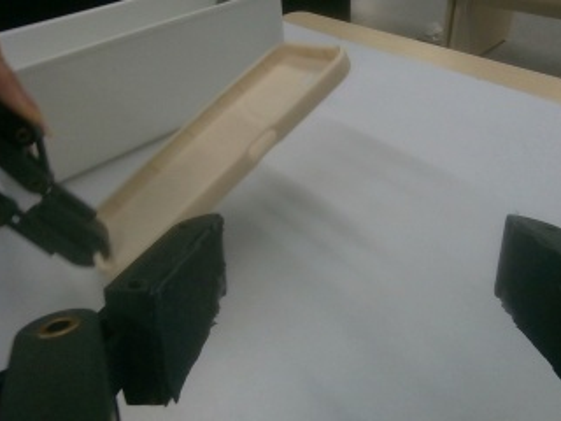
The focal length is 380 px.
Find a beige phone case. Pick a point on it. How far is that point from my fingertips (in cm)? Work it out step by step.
Where the fingertips would meet: at (357, 233), depth ≈ 11.2 cm
Beige phone case: at (176, 188), depth ≈ 22.1 cm
Forward = object depth − fingertip depth = 22.1 − 11.2 = 10.9 cm
Right of the fingertips ≈ -9.6 cm
Down from the fingertips ≈ -1.9 cm
Total distance = √(forward² + right² + down²) = √(10.9² + (-9.6)² + (-1.9)²) = 14.6 cm
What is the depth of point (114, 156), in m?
0.331
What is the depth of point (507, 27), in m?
2.060
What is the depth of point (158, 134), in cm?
34.6
